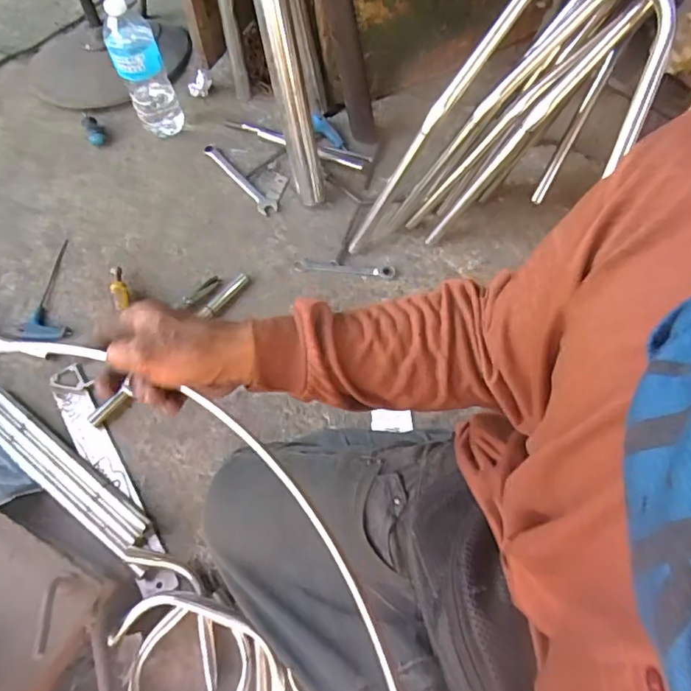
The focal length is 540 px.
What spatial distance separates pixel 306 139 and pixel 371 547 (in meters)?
0.624

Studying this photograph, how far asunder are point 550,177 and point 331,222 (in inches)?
14.92

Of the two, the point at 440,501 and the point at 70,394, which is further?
the point at 70,394

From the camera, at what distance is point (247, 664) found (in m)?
0.654

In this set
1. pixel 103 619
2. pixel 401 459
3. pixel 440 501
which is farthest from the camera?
pixel 103 619

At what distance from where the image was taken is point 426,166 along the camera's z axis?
820mm

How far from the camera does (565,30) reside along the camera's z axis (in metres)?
0.683

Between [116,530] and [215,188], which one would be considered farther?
[215,188]

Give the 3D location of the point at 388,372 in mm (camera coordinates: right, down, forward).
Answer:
(32, 18, 409)

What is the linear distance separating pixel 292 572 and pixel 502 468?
262 millimetres

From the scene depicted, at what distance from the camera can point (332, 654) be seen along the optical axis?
1.628 feet

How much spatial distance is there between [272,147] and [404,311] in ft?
2.219

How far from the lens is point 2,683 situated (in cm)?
60.7

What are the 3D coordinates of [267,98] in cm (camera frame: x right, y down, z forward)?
(-15.4, -48.8, 100.9)

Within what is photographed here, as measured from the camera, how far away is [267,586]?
1.877 ft

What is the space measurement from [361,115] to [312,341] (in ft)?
2.637

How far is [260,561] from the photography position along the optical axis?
594mm

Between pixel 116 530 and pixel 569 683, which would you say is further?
pixel 116 530

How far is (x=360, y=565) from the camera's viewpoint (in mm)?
534

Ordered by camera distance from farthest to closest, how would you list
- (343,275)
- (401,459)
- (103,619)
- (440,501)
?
(343,275), (103,619), (401,459), (440,501)

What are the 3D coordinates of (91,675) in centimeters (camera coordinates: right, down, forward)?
(-29.3, 37.5, 65.5)

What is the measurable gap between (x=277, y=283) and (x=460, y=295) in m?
0.491

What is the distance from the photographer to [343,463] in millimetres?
580
